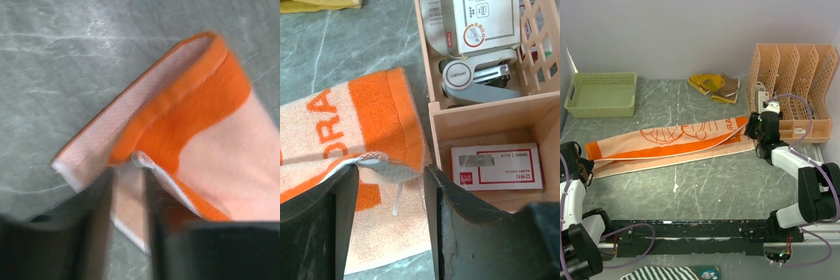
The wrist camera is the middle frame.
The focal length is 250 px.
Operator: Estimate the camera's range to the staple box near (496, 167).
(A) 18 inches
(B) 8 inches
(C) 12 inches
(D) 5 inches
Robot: B
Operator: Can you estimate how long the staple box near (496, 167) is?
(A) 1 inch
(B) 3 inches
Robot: B
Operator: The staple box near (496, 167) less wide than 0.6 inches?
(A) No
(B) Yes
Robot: A
